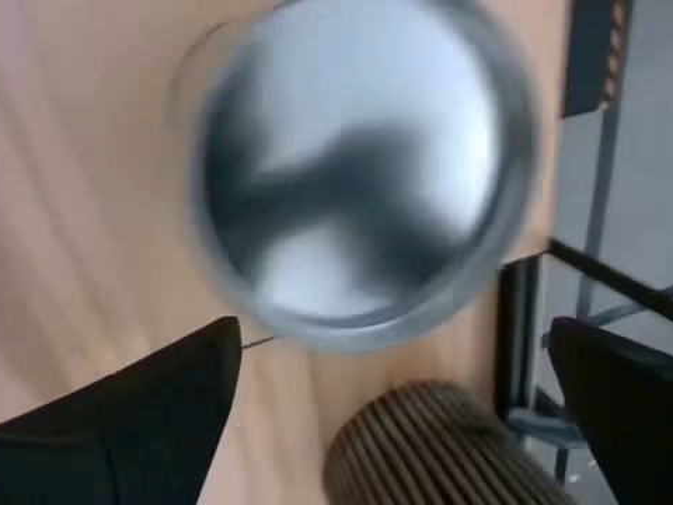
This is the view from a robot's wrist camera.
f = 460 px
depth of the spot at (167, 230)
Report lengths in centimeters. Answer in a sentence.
In this image, the depth of the spot at (167, 230) is roughly 21.6 centimeters.
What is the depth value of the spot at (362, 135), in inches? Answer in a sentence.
Measured from the camera, the spot at (362, 135) is 7.2 inches away.
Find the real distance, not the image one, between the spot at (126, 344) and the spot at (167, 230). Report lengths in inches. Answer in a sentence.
The distance of the spot at (126, 344) from the spot at (167, 230) is about 2.5 inches.
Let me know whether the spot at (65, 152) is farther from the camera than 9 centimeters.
Yes
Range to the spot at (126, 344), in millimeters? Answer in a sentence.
The camera is separated from the spot at (126, 344) by 230 millimeters.
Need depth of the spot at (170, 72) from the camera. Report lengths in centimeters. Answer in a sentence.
The spot at (170, 72) lies at roughly 19.0 centimeters from the camera.
